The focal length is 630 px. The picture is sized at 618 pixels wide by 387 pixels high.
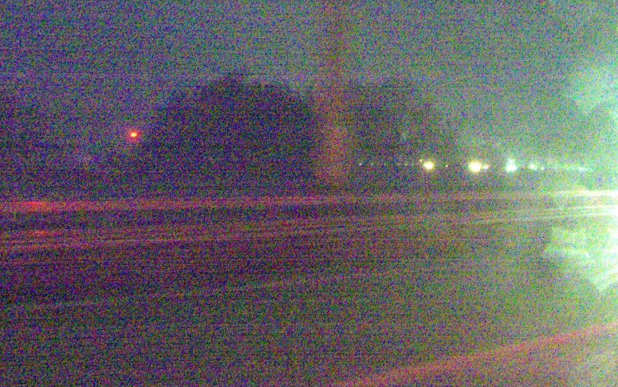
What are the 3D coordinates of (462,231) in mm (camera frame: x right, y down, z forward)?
(3441, 807, 13919)

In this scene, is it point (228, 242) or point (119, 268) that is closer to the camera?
point (119, 268)

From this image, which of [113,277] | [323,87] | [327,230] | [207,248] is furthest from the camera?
[323,87]

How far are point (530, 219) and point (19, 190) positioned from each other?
11528mm

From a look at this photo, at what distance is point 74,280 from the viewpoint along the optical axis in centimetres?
942

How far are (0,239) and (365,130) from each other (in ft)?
23.5

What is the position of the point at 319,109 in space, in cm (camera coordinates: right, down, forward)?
(23, -169, 1329)

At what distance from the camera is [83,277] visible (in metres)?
9.48

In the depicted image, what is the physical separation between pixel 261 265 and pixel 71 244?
300 cm

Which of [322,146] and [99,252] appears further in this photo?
[322,146]

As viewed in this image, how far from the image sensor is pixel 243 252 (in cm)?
1152

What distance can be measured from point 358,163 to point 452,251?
2708 millimetres

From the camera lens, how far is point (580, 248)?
41.8 feet

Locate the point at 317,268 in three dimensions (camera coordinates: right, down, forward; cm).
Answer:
(18, 130, 1161)

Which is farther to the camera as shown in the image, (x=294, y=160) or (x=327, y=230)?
(x=294, y=160)

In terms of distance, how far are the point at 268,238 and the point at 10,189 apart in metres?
4.26

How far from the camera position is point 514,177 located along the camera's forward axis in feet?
52.1

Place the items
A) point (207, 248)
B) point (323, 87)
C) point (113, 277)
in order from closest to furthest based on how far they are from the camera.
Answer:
point (113, 277) → point (207, 248) → point (323, 87)

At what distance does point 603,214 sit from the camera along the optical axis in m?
17.9

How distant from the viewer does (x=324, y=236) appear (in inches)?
490

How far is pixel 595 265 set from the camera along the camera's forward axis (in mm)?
10406

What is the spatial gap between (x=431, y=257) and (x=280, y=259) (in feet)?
12.0

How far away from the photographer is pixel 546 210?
15728mm
